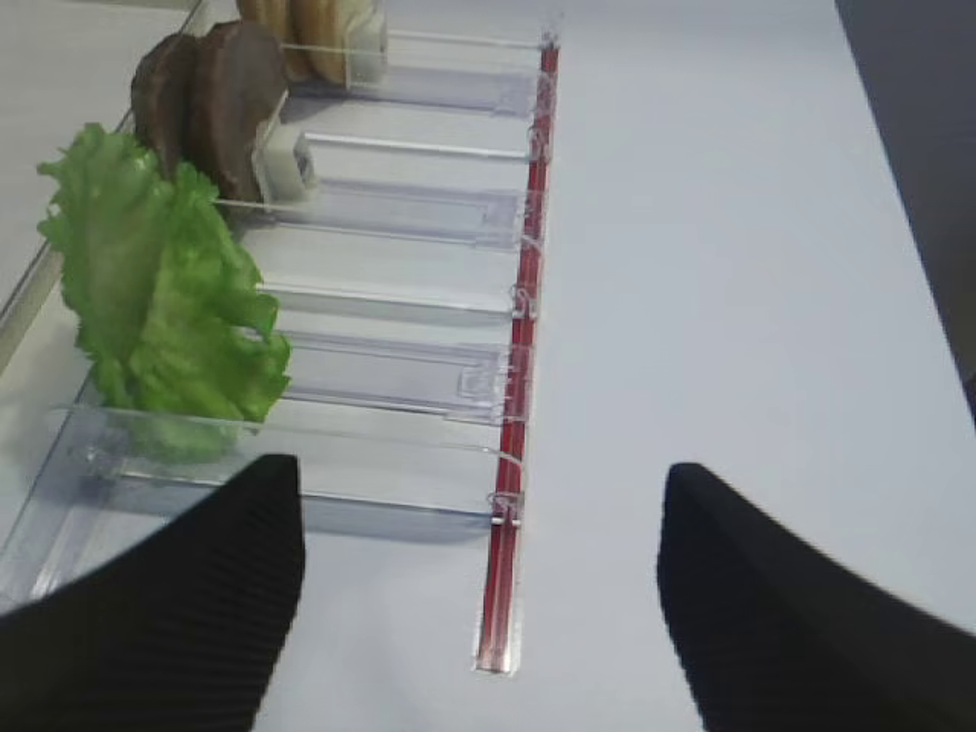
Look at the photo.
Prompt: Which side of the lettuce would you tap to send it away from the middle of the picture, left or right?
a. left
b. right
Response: b

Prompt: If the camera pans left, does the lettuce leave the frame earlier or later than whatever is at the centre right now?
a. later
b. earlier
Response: a

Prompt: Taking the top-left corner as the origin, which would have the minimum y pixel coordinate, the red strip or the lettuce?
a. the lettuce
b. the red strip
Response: a

